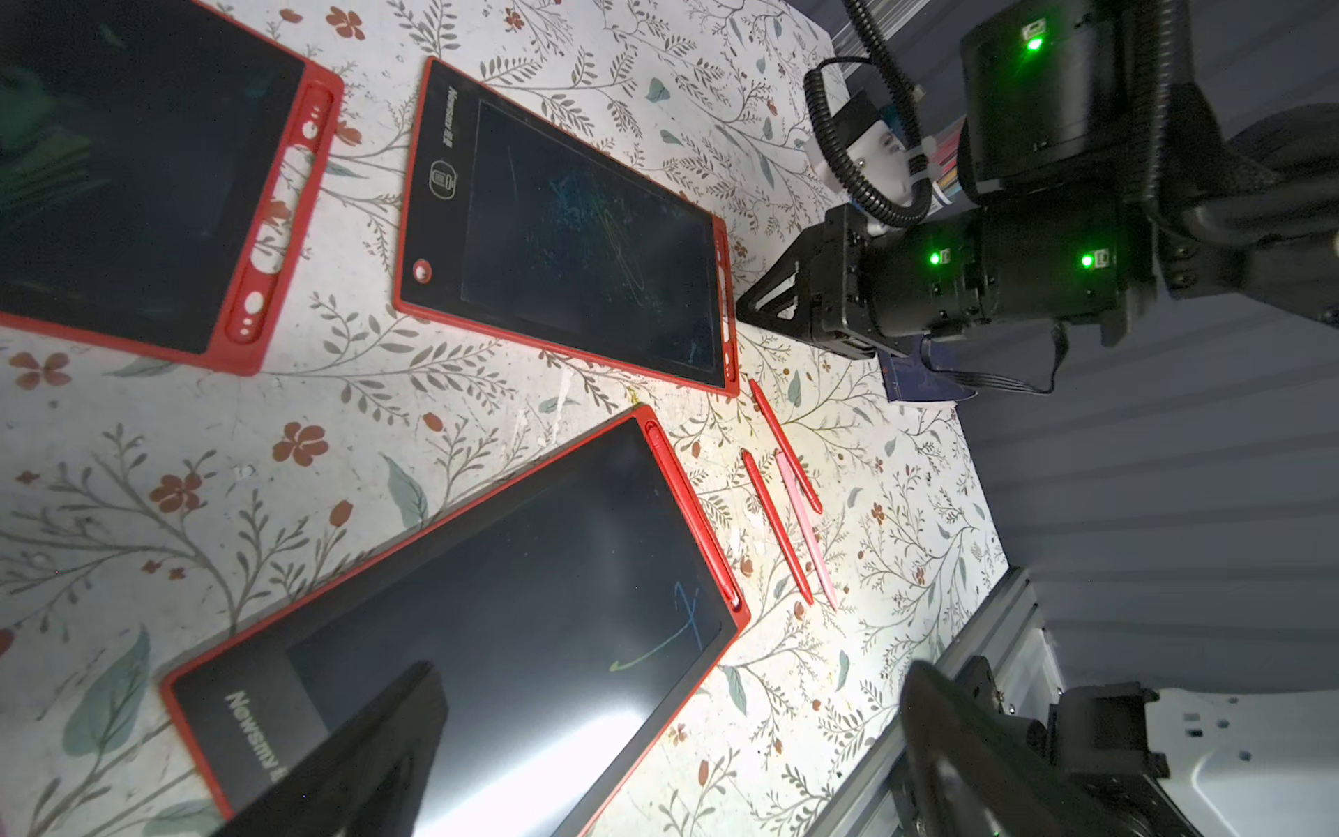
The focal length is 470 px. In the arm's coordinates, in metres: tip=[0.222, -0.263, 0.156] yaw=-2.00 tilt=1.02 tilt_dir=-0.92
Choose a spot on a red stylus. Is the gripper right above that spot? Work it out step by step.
Red stylus: at (750, 466)
Where the gripper would land: (470, 650)
Gap right in the picture ≈ 0.175 m
Gap up in the picture ≈ 0.104 m
Picture right, in the arm's axes = (cos(yaw), sin(yaw)) = (cos(-2.00), sin(-2.00)) = (-0.416, -0.909)
Picture up, in the arm's axes = (-sin(yaw), cos(yaw)) = (0.909, -0.416)
Move = gap right * picture right + gap up * picture up = 0.175 * (-0.416, -0.909) + 0.104 * (0.909, -0.416) = (0.022, -0.202) m
New position = tip + move = (0.222, -0.263) + (0.022, -0.202) = (0.244, -0.465) m
Distance to move = sqrt(0.022^2 + (-0.202)^2) = 0.203 m
Lined up (within 0.02 m)? 0.203 >= 0.02, so no
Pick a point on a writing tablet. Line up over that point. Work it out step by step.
Writing tablet: at (169, 123)
Where the gripper would land: (470, 650)
Gap right in the picture ≈ -0.138 m
Gap up in the picture ≈ 0.174 m
Picture right, in the arm's axes = (cos(yaw), sin(yaw)) = (cos(-2.00), sin(-2.00)) = (-0.416, -0.909)
Picture up, in the arm's axes = (-sin(yaw), cos(yaw)) = (0.909, -0.416)
Move = gap right * picture right + gap up * picture up = -0.138 * (-0.416, -0.909) + 0.174 * (0.909, -0.416) = (0.216, 0.053) m
New position = tip + move = (0.222, -0.263) + (0.216, 0.053) = (0.438, -0.210) m
Distance to move = sqrt(0.216^2 + 0.053^2) = 0.222 m
Lined up before the move (within 0.02 m)? 0.222 >= 0.02, so no
